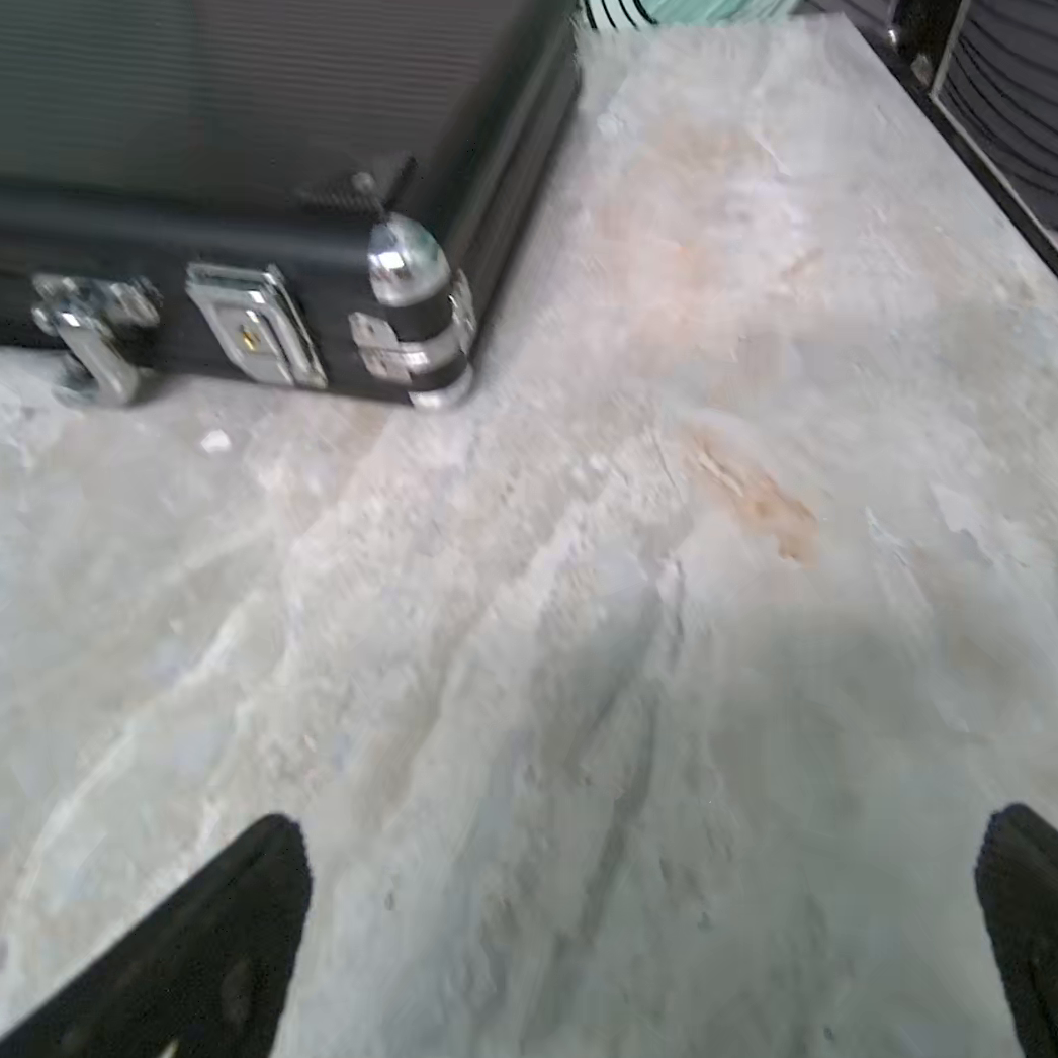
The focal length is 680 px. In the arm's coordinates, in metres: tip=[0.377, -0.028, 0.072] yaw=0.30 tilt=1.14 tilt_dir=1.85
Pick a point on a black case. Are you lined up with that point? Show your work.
Black case: at (89, 122)
Going straight down, the gripper lands at: (606, 919)
Error right in the image ≈ -0.166 m
Error up in the image ≈ 0.185 m
Image right, in the arm's axes = (cos(yaw), sin(yaw)) = (cos(0.30), sin(0.30)) = (0.955, 0.296)
Image up, in the arm's axes = (-sin(yaw), cos(yaw)) = (-0.296, 0.955)
Move = error right × image right + error up × image up = -0.166 × (0.955, 0.296) + 0.185 × (-0.296, 0.955) = (-0.213, 0.128) m
Goal = tip + move = (0.377, -0.028) + (-0.213, 0.128) = (0.164, 0.100) m
Distance to move = √((-0.213)² + 0.128²) = 0.249 m
Lined up (within 0.02 m)? 0.249 ≥ 0.02, so no
